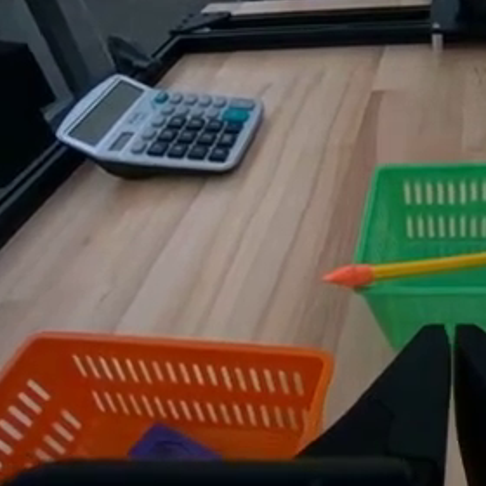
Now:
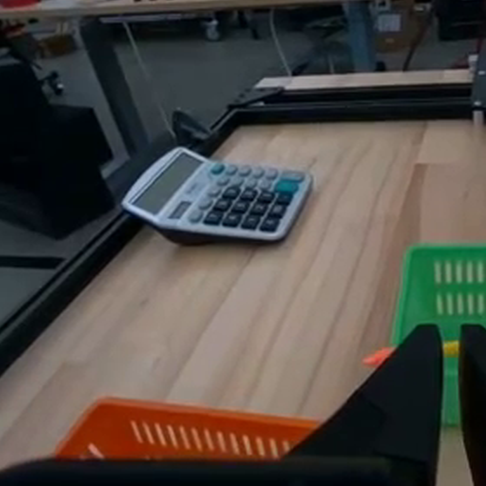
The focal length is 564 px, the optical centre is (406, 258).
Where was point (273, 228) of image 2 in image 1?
[222, 158]
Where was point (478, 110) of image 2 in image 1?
[436, 33]
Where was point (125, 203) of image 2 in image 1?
[60, 135]
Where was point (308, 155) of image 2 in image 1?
[258, 82]
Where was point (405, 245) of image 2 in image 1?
[363, 172]
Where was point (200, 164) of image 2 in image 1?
[141, 92]
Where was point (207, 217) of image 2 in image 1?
[151, 148]
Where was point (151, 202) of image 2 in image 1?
[89, 133]
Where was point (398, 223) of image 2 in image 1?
[354, 150]
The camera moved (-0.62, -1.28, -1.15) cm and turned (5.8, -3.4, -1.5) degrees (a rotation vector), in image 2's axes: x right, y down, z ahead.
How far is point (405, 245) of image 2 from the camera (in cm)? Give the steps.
Match in image 1: (363, 172)
Lens distortion: small
Without the rotation = (363, 172) rotated by (-5.8, 3.4, 1.5) degrees = (398, 229)
Parallax in y = 229 - 245 = -16 px
Pixels from centre = 229 - 258 = -29 px
Depth = (focal length * move down - pixels from centre * move ahead) / parallax = (564 * (-1.28) - (-29) * (-1.15)) / (-16) = (-721.92 - 33.35) / (-16) = -755.27 / (-16) = 47.2 cm
